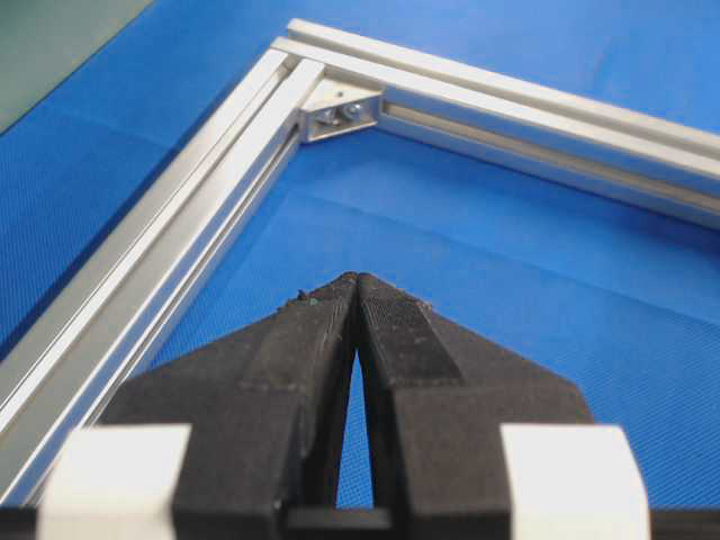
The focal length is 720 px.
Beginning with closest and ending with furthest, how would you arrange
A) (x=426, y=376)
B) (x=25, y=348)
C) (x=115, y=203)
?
(x=426, y=376) → (x=25, y=348) → (x=115, y=203)

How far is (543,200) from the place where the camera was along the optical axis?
1.041 feet

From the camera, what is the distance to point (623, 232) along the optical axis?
30.8 cm

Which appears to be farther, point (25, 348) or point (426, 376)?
point (25, 348)

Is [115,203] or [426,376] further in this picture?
[115,203]

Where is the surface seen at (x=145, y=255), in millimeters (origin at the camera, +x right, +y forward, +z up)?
(-71, 254, 3)

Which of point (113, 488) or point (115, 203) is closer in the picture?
point (113, 488)

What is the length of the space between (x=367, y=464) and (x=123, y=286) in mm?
102

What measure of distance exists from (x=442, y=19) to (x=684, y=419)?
0.26 metres

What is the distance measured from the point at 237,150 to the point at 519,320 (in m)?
0.13

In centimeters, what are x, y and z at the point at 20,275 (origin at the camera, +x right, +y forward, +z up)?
(-12.4, 27.0, -0.4)

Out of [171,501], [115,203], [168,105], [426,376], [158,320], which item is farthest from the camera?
[168,105]

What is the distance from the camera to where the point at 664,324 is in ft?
0.91

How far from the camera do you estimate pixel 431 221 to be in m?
0.30

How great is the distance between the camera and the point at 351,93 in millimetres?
323

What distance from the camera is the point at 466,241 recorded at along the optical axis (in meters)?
0.30

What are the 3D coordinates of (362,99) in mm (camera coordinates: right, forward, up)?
(7, 322, 75)

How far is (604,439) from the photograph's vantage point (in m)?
0.07

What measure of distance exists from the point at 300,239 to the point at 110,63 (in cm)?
15.0

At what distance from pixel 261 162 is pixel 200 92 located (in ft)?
0.25

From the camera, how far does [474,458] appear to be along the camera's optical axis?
6.7cm

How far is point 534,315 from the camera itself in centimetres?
27.6

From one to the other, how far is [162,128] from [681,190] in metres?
0.23
